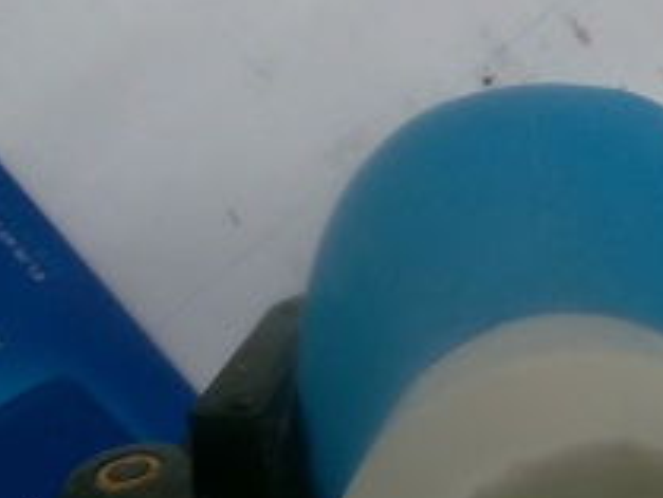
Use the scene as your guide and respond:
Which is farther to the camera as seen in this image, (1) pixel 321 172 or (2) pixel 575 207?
(1) pixel 321 172

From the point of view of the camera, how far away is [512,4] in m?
0.209

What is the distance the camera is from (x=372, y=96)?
223 mm

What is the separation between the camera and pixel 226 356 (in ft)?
0.796

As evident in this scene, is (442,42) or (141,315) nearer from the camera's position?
(442,42)

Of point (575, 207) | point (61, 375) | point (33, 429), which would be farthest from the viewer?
point (61, 375)

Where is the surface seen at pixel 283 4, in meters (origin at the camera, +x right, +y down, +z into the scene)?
(-0.014, -0.076, 0.227)

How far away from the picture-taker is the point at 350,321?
0.257 ft

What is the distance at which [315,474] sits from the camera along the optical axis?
0.081m

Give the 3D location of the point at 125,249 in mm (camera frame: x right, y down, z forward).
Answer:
(-67, 1, 248)

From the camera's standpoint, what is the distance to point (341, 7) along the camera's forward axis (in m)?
0.222

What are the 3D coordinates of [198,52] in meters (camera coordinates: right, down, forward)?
(-0.041, -0.062, 0.235)

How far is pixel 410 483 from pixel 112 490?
32 millimetres

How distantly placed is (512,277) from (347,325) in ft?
0.067

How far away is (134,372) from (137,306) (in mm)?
29

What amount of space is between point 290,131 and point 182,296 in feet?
0.220

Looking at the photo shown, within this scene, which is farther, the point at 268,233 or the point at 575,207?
the point at 268,233

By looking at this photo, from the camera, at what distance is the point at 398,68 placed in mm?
220

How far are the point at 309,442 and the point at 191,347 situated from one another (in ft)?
0.557

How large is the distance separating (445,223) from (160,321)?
0.188 metres

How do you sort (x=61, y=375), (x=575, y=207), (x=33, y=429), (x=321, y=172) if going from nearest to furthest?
(x=575, y=207)
(x=33, y=429)
(x=61, y=375)
(x=321, y=172)

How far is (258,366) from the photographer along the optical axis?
87 mm

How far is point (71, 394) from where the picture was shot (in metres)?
0.199
